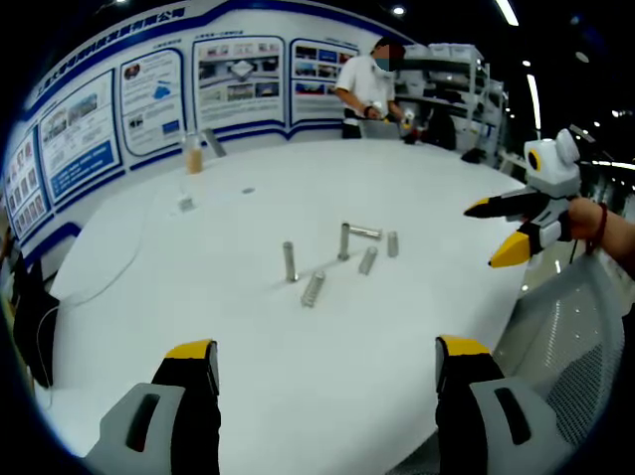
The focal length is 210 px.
Give the depth of pixel 488,267 relative to the camera. No need to be exact. Close to 282 millimetres.
Pixel 449,106 — depth? No need to be exact. It's about 1686 millimetres away.
Tell me the distance from the camera to pixel 284,139. No need to be exact. Looks like 2217 millimetres.
Verify: pixel 461,212 has smaller depth from the camera than pixel 351,300. no
Give the depth of pixel 268,342 relative to the camera. No need to be exact. Looks like 200 millimetres.
Q: distance between pixel 461,212 and pixel 284,139? No need to be exact. Roughly 2189 millimetres in a straight line.
